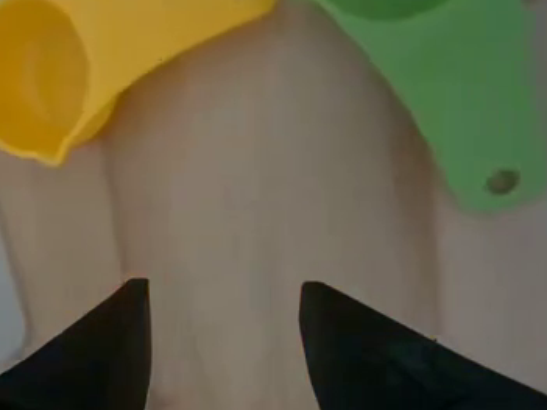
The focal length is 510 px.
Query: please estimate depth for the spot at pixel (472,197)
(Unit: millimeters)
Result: The depth of the spot at pixel (472,197) is 187 millimeters.
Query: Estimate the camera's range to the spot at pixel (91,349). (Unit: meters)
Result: Measured from the camera, the spot at pixel (91,349) is 0.068 meters away.
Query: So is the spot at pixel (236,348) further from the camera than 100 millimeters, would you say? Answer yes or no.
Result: yes
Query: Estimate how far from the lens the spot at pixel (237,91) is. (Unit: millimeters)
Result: The distance between the lens and the spot at pixel (237,91) is 204 millimeters.
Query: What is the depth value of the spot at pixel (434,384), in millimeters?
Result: The camera sees the spot at pixel (434,384) at a depth of 67 millimeters.
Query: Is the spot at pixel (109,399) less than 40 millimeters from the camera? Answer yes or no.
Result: no
